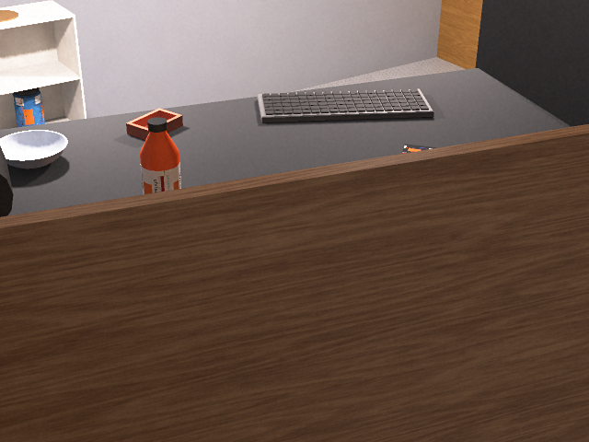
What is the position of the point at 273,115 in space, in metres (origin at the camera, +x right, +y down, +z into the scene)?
(-0.042, -0.215, 1.835)

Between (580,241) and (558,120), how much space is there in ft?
2.99

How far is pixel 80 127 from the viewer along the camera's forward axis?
5.935 feet

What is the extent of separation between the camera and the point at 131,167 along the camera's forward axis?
65.09 inches

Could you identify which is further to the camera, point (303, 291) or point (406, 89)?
point (406, 89)

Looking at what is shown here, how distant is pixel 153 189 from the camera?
1419mm

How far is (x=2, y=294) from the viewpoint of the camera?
786 millimetres

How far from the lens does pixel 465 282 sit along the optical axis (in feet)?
3.20

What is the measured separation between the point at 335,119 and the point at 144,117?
15.28 inches

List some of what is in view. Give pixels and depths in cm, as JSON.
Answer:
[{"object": "tray", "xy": [141, 126], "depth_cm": 175.8}, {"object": "bowl", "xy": [32, 148], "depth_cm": 170.2}]

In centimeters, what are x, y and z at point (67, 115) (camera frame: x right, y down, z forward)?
(-69.1, -32.1, 273.8)

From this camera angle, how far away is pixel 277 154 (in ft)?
5.60

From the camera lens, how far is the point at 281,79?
435.9 cm

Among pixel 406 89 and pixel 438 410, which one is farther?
pixel 406 89

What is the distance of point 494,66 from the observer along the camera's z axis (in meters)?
2.06

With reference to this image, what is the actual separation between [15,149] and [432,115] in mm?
833

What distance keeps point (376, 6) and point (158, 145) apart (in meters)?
3.32

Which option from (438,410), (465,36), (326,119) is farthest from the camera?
(465,36)
